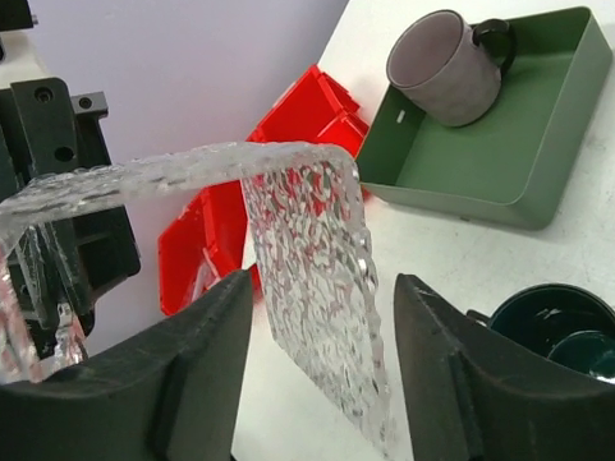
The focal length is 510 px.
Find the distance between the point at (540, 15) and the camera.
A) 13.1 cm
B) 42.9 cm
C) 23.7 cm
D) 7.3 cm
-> B
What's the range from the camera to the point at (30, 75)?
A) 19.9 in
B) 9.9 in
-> B
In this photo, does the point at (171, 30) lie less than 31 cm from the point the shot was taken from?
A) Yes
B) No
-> B
